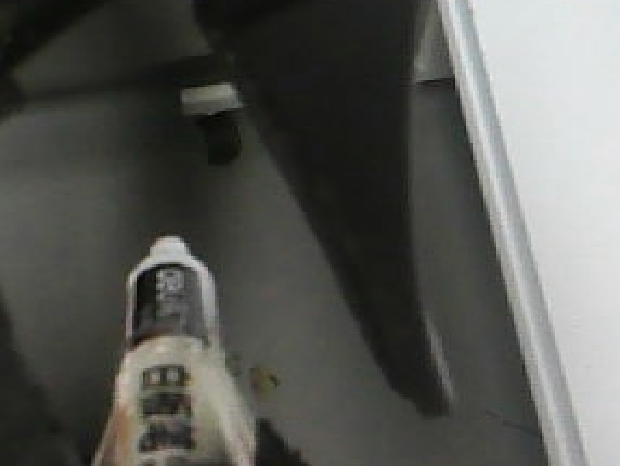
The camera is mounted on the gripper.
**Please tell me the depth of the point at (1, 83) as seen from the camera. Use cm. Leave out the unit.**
13.0

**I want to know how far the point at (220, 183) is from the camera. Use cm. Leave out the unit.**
126.0

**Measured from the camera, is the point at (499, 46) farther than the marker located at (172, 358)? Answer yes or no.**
yes

